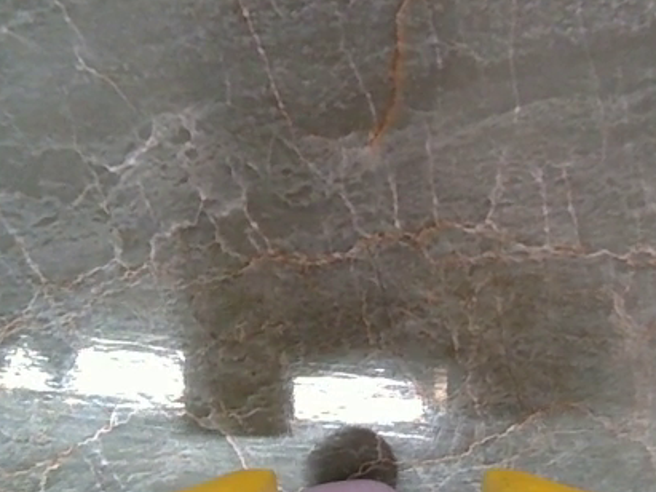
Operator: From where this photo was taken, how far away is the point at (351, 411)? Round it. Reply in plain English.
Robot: Depth: 10 cm.
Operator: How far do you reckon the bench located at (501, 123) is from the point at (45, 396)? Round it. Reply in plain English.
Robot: Somewhere around 8 cm.
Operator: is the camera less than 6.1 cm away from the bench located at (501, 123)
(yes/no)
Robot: No.
